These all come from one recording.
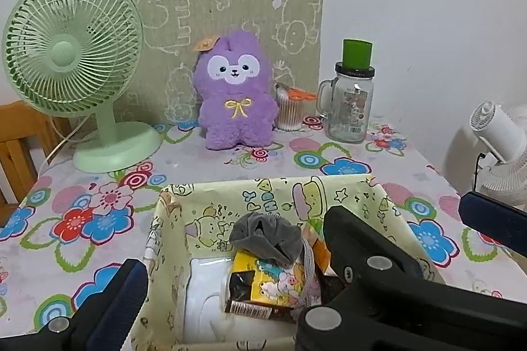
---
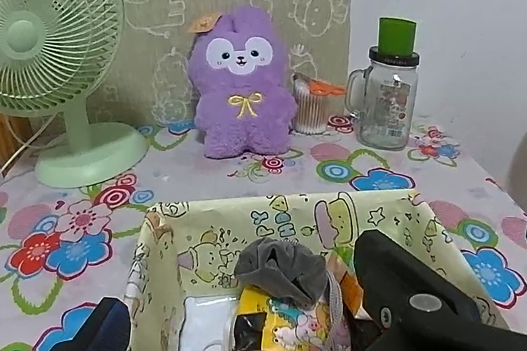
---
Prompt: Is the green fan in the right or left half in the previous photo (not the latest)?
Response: left

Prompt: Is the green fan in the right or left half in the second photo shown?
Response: left

